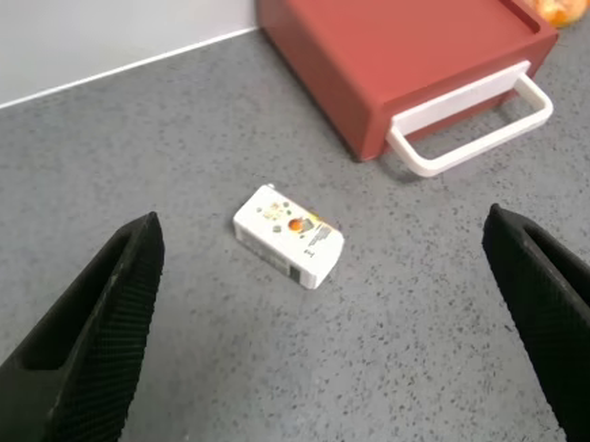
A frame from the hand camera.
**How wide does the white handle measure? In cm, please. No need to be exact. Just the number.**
6

